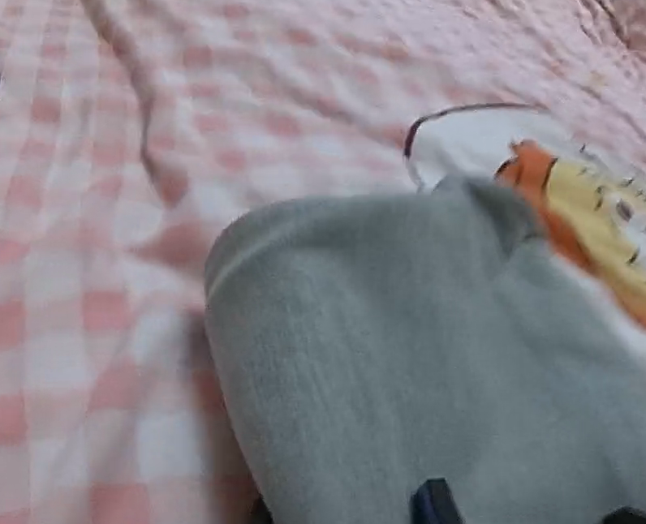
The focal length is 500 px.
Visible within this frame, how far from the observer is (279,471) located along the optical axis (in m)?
0.103

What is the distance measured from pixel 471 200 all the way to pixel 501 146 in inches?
6.62

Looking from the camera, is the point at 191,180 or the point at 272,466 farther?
the point at 191,180

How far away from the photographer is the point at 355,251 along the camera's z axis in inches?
5.94

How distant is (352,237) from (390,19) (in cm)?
39.1

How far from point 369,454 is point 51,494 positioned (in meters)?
0.085

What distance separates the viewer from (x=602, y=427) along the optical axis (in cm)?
14.4

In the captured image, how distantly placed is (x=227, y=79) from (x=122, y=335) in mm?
191

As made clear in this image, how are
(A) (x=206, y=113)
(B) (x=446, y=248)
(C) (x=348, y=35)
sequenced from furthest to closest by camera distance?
(C) (x=348, y=35) → (A) (x=206, y=113) → (B) (x=446, y=248)

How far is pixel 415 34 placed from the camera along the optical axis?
1.440 feet

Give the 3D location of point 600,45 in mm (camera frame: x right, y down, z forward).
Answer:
(494, -430, 765)

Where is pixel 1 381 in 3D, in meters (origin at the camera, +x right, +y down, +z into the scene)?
(-0.099, 0.031, 0.126)

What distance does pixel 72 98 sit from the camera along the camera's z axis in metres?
0.238

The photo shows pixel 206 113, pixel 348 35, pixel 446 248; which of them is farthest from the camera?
pixel 348 35

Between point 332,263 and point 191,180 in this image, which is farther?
point 191,180

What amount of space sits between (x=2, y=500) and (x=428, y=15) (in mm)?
578

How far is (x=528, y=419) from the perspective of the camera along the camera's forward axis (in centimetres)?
14.0

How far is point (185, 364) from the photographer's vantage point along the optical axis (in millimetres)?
147

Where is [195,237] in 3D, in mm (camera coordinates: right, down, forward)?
(-48, -10, 186)

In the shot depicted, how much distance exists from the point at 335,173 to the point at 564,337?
0.136 metres

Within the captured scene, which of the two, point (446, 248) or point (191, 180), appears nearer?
point (446, 248)

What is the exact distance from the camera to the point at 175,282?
0.171 m

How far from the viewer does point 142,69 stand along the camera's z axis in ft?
0.879
